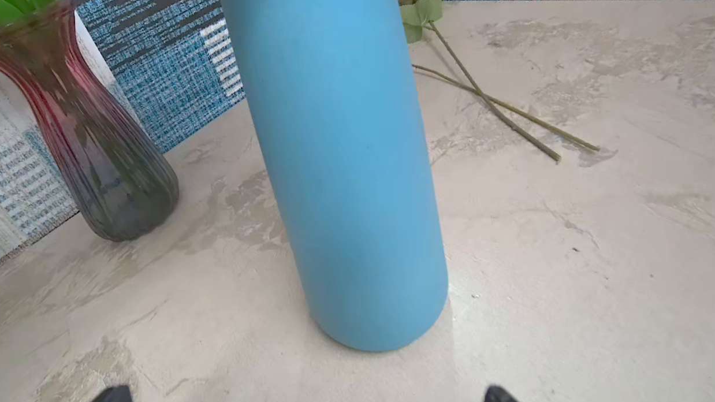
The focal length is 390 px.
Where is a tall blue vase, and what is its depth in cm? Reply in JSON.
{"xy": [314, 15], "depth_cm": 14.3}
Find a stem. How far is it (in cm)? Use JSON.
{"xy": [495, 109], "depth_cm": 40.6}
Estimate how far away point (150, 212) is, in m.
0.416
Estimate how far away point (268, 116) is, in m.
0.173
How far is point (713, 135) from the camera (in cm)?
30.3
